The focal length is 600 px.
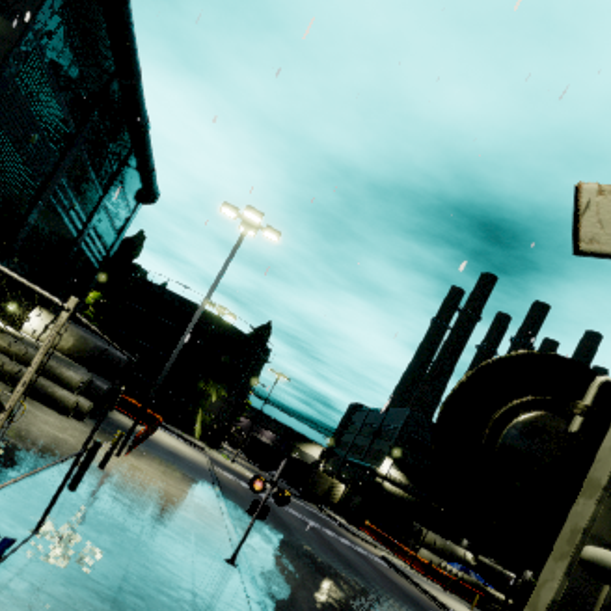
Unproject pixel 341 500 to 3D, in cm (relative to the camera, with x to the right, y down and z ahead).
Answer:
(407, 2520, 7652)

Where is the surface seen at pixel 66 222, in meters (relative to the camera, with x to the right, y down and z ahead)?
(-12.77, -4.31, 30.16)

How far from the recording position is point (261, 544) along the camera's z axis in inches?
824

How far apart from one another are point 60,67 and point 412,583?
35960 mm

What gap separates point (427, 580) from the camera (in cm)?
4743

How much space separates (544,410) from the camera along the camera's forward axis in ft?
6.83

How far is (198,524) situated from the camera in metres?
16.4

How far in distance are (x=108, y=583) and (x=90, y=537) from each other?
1.77 meters

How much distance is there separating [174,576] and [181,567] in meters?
0.89

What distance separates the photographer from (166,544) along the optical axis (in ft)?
39.8

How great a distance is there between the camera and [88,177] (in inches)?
1186

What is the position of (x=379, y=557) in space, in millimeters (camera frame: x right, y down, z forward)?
(5226, 19317, 45516)

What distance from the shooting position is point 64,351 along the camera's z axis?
1145 inches

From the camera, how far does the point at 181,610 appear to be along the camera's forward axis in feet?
29.0

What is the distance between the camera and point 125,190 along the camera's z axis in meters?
37.7

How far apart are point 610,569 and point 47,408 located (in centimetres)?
2414

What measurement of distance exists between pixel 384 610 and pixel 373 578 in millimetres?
8458
